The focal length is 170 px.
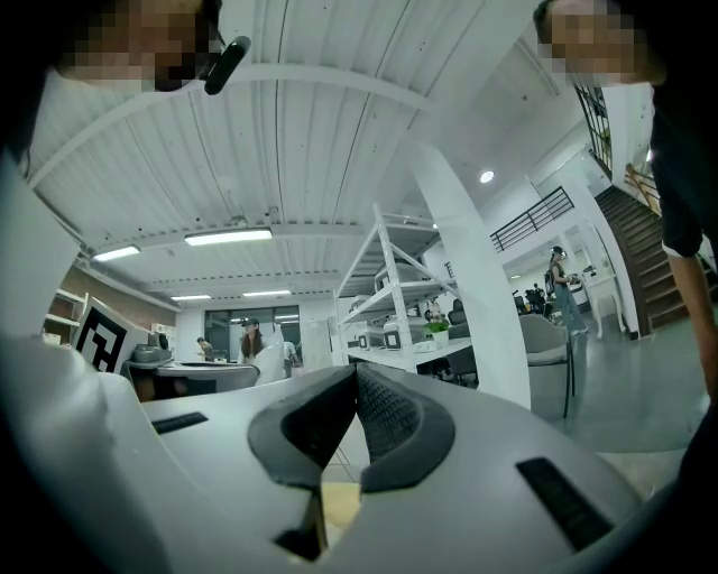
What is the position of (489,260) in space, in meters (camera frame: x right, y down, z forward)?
(0.779, -0.133, 0.869)

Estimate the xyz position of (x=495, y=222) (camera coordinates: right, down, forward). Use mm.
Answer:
(5112, -2279, 5202)

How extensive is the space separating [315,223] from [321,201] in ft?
1.50

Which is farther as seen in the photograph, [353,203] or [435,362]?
[353,203]

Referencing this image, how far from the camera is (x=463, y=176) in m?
4.06

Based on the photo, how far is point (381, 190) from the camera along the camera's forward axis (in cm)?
197.9

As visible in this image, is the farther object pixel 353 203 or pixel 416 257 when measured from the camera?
pixel 353 203

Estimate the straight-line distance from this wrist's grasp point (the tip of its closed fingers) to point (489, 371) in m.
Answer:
1.09

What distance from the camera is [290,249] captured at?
3004 mm

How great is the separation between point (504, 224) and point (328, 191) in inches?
253.38

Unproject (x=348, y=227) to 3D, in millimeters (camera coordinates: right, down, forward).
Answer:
(-184, -885, 2605)

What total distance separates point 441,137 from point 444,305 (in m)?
4.64

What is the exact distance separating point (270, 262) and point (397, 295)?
325.2cm

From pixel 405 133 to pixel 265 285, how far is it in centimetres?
418.0

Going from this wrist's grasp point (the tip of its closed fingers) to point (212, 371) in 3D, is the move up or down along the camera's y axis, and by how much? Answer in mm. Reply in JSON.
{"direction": "down", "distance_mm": 26}

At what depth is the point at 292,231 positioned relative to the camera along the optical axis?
7.533ft

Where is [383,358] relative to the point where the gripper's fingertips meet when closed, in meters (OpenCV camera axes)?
(0.163, 0.458, 0.975)

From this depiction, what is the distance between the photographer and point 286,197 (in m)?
1.88

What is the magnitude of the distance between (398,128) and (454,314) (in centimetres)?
223.4

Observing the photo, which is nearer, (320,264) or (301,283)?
(320,264)

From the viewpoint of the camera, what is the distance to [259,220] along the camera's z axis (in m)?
2.11

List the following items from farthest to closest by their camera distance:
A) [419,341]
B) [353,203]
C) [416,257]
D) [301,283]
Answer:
[301,283], [353,203], [416,257], [419,341]

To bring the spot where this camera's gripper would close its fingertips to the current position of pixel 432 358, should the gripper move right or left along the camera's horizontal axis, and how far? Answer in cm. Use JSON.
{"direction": "right", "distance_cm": 39.5}

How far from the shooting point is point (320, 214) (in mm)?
2300

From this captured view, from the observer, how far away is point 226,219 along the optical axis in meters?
1.91

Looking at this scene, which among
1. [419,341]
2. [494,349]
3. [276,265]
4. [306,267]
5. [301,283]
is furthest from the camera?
[301,283]

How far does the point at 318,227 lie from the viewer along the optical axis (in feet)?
8.02
